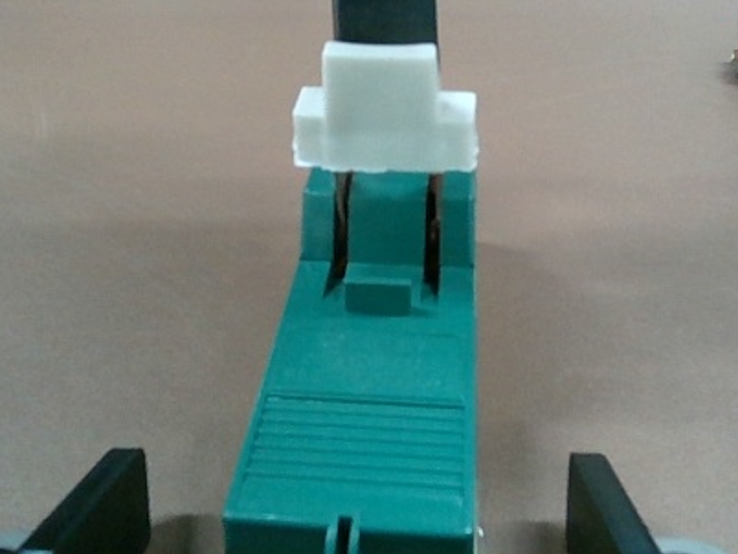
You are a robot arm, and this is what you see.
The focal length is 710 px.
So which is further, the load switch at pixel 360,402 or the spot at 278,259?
That's the spot at 278,259.

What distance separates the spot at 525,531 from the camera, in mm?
Somewhere near 150mm.

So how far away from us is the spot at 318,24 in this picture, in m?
0.383m or so.

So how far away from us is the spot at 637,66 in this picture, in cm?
I'd estimate 32.9cm.

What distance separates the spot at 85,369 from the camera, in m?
About 0.191m from the camera.

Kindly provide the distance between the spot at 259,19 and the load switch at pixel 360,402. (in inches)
12.2in

